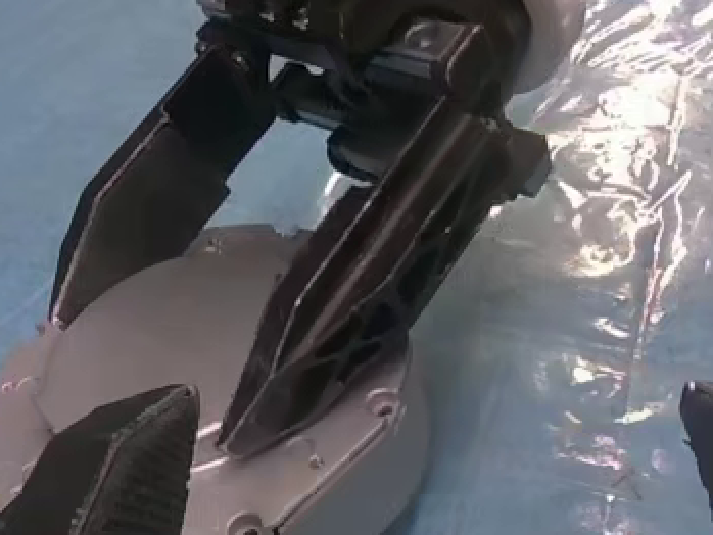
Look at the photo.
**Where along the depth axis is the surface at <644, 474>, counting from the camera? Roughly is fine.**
18 cm

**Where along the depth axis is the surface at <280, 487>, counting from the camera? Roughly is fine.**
14 cm

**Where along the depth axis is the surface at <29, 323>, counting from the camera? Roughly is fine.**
24 cm

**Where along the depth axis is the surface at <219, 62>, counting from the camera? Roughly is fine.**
18 cm

